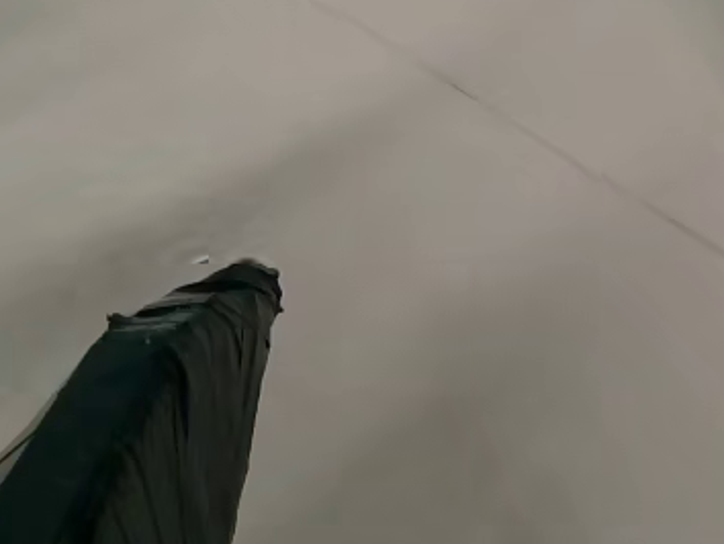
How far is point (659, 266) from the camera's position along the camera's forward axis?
249mm

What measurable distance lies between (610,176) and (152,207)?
0.16 metres

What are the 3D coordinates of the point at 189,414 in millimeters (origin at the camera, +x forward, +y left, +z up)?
(76, 15, -13)

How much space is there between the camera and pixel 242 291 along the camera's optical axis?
9.4cm

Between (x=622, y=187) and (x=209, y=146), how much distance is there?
14.4 centimetres

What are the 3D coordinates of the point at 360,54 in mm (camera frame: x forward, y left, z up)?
(325, -1, 88)

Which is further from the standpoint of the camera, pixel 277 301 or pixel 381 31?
pixel 381 31

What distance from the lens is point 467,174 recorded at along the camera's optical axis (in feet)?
0.90

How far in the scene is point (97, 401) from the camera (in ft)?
0.22

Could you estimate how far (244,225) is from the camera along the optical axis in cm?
25.0

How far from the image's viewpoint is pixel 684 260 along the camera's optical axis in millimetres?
251

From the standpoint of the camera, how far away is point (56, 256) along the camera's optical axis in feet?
0.77

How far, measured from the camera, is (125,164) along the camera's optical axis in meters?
0.27

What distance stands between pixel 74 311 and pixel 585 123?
7.61 inches

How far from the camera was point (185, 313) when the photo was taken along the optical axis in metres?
0.08

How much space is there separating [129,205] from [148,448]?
195 millimetres

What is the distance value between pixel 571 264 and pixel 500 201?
3.5 centimetres

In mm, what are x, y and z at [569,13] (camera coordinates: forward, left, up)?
(367, -100, 123)

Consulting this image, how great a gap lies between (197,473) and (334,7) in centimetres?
30.5
